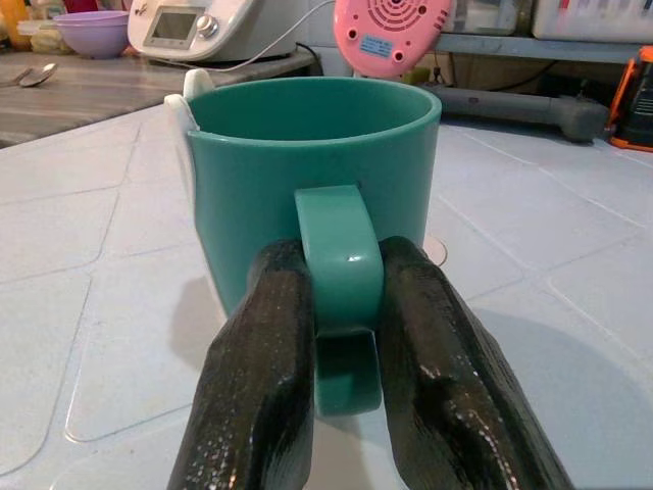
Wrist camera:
<question>Distance from camera: which is greater, the surface at (617, 196) or the surface at (99, 19)?</question>
<answer>surface at (99, 19)</answer>
<question>Estimate how far from the lens the surface at (618, 120) is. Measure in centimetres. Just the number.</question>
<answer>38.2</answer>
<question>I want the depth gap: how far behind the surface at (599, 281) is the surface at (140, 36) in centimetres? Just the number.</question>
<answer>58.7</answer>
<question>Estimate the distance from the camera to the surface at (461, 159). Measure in centimetres. Just the number.</question>
<answer>34.9</answer>
<question>What's the distance to the surface at (594, 213) from the camera position in centimetres? Just the number.</question>
<answer>26.2</answer>
<question>The surface at (618, 120) and the surface at (599, 281): distance in centimetres? Just the number.</question>
<answer>26.4</answer>
<question>How far off is the surface at (594, 213) from the surface at (617, 196) in centimetres? Just the number.</question>
<answer>4.4</answer>
